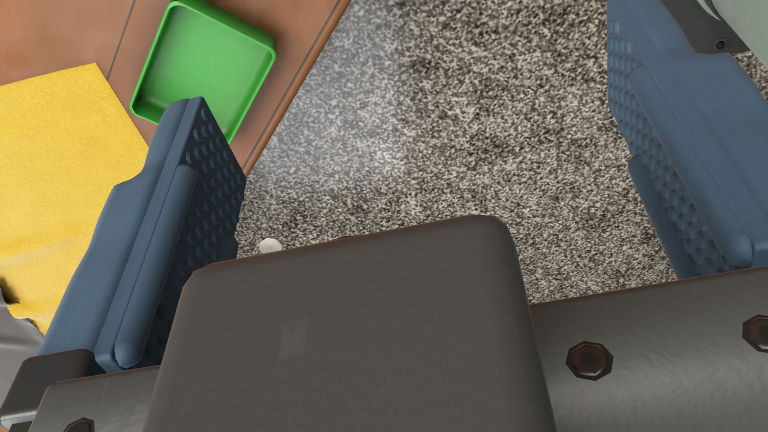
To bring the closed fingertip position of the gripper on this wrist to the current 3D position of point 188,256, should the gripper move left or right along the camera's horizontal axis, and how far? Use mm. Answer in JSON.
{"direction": "left", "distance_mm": 46}

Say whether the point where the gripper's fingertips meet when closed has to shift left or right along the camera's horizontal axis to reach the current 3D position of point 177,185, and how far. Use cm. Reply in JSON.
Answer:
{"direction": "left", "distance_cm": 4.8}

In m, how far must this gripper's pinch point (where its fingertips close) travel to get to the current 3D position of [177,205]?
0.061

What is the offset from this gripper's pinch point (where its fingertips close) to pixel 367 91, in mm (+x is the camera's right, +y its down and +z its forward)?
(-43, -251, 1274)

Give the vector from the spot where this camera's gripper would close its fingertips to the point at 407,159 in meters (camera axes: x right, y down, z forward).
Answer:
(0.052, -0.110, 1.409)

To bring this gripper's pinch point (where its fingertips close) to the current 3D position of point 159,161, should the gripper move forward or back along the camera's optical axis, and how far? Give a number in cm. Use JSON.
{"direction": "back", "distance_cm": 1.9}

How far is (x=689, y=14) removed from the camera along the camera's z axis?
1.262 m

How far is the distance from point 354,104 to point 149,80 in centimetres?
92.2

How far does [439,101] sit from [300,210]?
0.483 m

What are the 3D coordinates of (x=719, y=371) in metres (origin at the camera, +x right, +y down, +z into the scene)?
(0.033, 0.015, 0.063)

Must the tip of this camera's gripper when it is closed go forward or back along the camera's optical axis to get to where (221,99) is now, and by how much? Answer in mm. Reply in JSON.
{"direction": "forward", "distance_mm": 410}

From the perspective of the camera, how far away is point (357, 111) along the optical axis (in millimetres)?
1466

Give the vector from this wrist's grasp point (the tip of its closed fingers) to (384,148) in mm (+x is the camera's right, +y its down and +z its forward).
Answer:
(-4, -135, 1385)

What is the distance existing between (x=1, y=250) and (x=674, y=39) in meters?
0.744

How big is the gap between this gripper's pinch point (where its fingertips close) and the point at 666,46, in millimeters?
60

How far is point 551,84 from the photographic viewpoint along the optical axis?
1.422 metres

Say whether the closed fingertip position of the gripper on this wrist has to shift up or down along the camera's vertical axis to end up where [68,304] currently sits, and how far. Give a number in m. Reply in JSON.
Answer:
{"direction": "down", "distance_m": 0.044}

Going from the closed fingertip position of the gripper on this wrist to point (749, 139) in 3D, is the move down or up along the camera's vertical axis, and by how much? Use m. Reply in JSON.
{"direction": "down", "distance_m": 0.017}

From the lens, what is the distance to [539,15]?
1309 millimetres

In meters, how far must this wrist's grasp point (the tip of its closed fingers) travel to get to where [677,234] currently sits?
0.070
